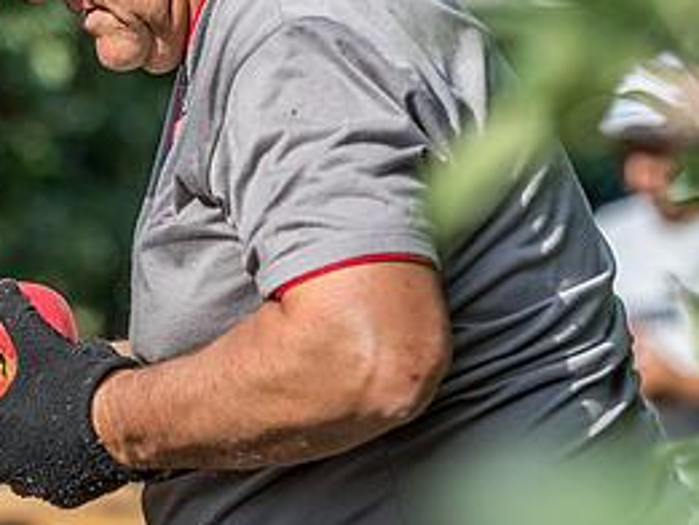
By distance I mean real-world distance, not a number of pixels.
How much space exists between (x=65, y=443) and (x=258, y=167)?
0.42 meters

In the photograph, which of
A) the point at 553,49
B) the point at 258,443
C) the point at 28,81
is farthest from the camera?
the point at 28,81

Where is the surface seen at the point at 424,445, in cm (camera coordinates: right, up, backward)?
(6, -15, -428)

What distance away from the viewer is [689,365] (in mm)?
9847

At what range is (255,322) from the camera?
403 cm

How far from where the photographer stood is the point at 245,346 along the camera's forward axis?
13.2 ft

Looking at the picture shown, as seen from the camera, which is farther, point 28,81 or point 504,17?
point 28,81

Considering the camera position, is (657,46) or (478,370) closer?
(657,46)

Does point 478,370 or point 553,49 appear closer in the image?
point 553,49

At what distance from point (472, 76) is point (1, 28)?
49.9ft

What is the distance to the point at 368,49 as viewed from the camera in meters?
4.09

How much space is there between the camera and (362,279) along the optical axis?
3883 millimetres

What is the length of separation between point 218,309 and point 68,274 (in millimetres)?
14621

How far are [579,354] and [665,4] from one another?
2796 millimetres

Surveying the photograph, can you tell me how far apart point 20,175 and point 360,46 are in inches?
607

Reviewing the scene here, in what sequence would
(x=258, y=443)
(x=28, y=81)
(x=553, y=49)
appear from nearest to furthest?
(x=553, y=49) → (x=258, y=443) → (x=28, y=81)

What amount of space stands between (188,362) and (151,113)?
632 inches

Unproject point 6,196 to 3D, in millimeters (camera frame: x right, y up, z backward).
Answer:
(-1238, 237, -19426)

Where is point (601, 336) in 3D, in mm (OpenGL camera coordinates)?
(209, -61, -4474)

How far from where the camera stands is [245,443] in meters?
4.08

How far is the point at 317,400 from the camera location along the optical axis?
3.95 m

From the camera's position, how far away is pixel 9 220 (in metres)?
19.0

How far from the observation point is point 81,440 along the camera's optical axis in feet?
14.3
